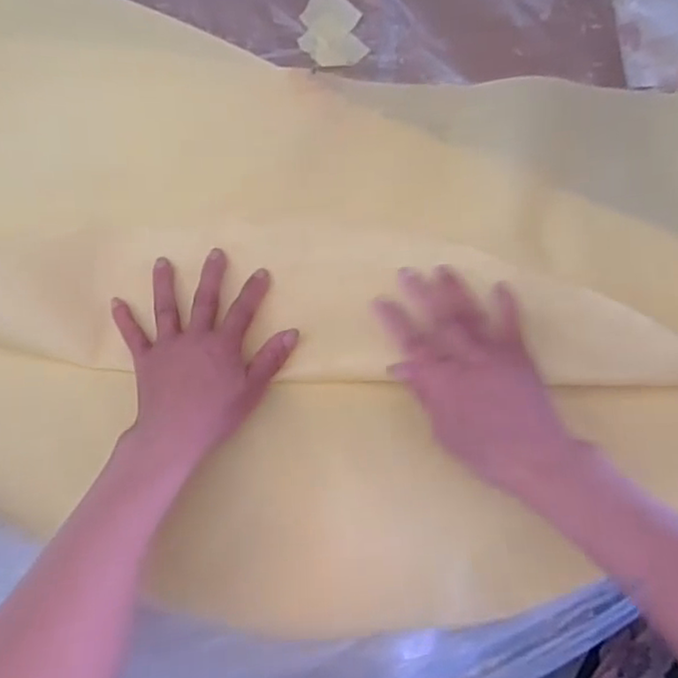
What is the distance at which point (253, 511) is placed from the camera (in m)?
0.43

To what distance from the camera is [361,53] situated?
574 mm

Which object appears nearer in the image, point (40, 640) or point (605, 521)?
point (40, 640)

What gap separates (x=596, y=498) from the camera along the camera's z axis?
36.0 centimetres

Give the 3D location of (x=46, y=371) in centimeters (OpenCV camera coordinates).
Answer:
(-21.9, 2.3, 46.1)

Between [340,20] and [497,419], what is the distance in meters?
0.41

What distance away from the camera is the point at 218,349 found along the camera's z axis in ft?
1.47

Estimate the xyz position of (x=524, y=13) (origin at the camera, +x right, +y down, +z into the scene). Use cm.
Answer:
(17.4, -30.8, 58.1)

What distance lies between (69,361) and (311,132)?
276 millimetres

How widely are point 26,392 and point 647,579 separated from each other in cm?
41.8

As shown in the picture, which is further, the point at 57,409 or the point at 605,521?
the point at 57,409

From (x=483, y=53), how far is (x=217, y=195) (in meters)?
0.28

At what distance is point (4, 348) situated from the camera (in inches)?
18.18

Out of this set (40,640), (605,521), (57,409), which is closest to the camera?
(40,640)

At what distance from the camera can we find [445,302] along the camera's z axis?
1.439ft

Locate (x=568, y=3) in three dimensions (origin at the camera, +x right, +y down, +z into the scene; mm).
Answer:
(219, -323, 591)

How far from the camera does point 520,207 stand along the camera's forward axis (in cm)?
49.8

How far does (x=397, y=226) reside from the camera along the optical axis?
50.6 cm

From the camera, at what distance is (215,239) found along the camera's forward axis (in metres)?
0.51

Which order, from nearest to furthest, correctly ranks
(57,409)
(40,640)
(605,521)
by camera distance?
1. (40,640)
2. (605,521)
3. (57,409)

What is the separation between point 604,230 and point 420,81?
21.3 cm

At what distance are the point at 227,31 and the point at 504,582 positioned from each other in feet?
1.71
